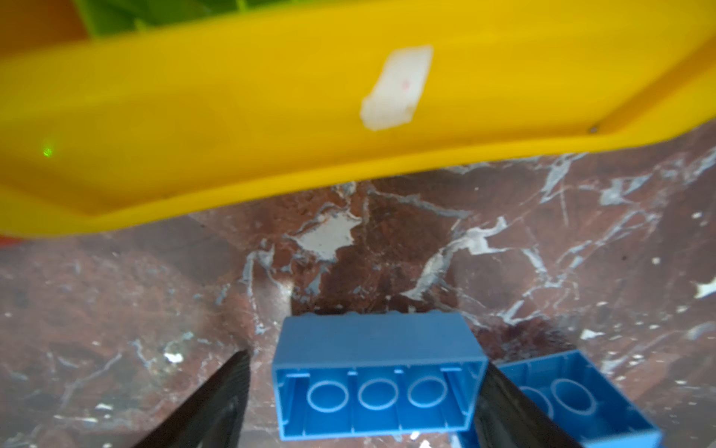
Q1. Where along the depth axis is the blue lego at x=377, y=372, counting from the camera? Reply in plain English.
A1. The camera is separated from the blue lego at x=377, y=372 by 3.0 in.

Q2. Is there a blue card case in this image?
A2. No

